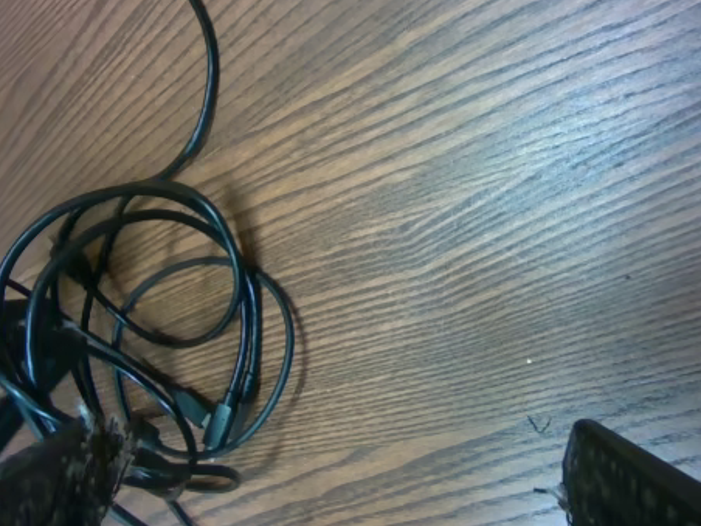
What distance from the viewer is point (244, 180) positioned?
25.5cm

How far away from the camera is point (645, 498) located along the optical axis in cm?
7.1

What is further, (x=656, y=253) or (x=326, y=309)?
(x=326, y=309)

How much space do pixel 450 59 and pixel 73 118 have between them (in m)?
0.24

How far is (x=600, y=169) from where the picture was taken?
0.18 meters

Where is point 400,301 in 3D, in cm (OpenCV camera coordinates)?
(2.2, 1.7, 22.2)

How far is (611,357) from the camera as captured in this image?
185mm

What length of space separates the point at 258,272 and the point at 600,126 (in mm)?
165

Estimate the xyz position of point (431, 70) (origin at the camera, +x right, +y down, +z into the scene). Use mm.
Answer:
(33, -78, 204)

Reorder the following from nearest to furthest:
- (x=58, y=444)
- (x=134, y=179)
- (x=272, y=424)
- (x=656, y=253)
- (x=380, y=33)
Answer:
(x=58, y=444)
(x=656, y=253)
(x=380, y=33)
(x=272, y=424)
(x=134, y=179)

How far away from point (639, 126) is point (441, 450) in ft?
0.49

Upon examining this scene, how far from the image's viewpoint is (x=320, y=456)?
252 mm

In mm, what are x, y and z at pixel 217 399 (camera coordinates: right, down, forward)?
(-74, 76, 281)

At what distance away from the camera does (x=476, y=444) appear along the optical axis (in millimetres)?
213

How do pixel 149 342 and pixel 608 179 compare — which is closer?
pixel 608 179

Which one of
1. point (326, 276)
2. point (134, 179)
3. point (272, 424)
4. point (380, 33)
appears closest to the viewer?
point (380, 33)

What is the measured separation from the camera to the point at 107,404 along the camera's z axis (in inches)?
12.85

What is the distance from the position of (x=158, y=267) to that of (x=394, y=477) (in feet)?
0.57

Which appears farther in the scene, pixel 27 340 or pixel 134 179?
pixel 134 179

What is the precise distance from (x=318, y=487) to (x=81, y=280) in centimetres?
19.5

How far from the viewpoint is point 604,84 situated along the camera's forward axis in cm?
17.6

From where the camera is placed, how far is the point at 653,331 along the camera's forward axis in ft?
0.58

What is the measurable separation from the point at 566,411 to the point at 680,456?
1.54 inches
